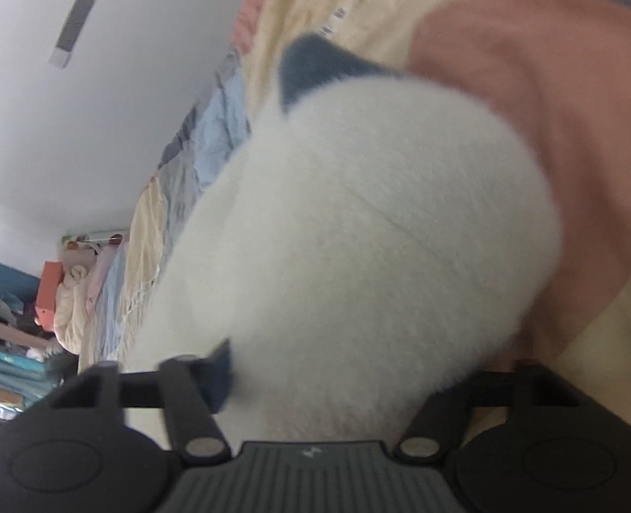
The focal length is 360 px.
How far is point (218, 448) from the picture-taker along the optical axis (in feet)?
0.19

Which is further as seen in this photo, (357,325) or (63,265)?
(63,265)

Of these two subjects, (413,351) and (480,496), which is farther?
(413,351)

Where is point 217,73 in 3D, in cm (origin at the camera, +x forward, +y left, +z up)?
(59.5, 18.0, 33.5)

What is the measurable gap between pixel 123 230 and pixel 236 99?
5.700 feet

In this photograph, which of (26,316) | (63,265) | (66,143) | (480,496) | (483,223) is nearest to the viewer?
(480,496)

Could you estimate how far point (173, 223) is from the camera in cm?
52.4

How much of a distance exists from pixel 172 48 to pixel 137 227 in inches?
41.70

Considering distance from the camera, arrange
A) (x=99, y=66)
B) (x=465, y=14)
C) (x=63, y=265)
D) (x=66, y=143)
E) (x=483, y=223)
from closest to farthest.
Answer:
(x=483, y=223)
(x=465, y=14)
(x=99, y=66)
(x=66, y=143)
(x=63, y=265)

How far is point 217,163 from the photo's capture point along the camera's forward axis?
0.42m

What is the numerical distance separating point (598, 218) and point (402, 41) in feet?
0.53

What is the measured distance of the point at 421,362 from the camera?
8.2 cm

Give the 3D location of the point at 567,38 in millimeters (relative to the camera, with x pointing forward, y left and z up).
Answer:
(107, -107, 92)

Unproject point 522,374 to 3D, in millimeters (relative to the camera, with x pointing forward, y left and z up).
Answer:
(79, -52, -30)

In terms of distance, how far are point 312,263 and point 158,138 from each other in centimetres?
177.6

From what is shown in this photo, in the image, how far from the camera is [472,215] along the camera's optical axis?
7.9 cm

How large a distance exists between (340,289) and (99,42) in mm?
1703

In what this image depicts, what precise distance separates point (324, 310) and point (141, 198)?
2.377 ft

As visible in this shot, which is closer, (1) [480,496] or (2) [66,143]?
(1) [480,496]

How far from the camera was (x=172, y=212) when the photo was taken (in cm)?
55.5

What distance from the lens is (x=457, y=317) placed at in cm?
8.0

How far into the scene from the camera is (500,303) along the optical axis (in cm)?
8.1

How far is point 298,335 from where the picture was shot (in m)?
0.09
